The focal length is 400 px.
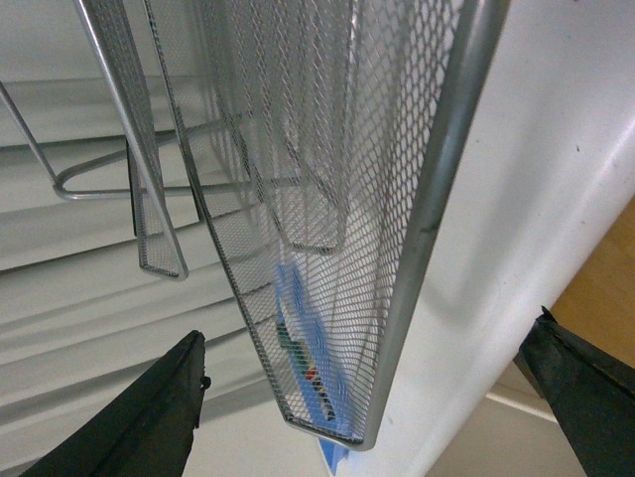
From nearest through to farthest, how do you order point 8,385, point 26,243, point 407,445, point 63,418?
1. point 407,445
2. point 26,243
3. point 8,385
4. point 63,418

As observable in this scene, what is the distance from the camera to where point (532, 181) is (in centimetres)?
16.7

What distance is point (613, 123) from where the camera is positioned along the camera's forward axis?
0.434 feet

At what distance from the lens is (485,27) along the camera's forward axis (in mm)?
82

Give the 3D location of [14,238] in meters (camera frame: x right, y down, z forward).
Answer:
(-0.413, -0.007, 0.532)

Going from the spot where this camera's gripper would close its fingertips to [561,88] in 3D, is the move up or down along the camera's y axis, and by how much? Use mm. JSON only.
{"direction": "up", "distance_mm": 80}

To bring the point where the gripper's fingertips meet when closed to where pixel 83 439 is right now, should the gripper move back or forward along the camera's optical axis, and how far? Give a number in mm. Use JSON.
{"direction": "back", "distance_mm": 32}

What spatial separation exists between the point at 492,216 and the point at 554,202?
0.036 metres

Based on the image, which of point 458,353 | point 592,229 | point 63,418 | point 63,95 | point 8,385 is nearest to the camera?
point 592,229

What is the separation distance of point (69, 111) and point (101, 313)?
0.369 m

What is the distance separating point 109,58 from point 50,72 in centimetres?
35.6

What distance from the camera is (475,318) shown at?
0.229m

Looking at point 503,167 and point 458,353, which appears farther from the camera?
point 458,353

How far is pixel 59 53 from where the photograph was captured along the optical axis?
430 millimetres

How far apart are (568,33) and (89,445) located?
18.2 centimetres

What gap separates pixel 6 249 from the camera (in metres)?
0.533

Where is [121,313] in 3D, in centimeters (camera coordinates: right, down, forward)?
(-35.7, 12.8, 71.5)

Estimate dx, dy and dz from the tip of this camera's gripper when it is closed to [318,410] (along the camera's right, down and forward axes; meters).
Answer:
(-0.007, 0.074, 0.126)

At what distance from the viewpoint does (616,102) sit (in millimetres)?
130

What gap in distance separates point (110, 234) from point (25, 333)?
0.250m

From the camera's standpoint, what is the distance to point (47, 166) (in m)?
0.376

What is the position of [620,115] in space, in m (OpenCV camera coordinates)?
(0.101, -0.042, 0.130)

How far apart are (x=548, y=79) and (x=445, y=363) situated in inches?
7.56

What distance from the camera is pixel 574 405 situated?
8.4cm

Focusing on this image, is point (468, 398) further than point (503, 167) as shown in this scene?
Yes

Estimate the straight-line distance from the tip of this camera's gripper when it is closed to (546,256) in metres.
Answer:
0.119
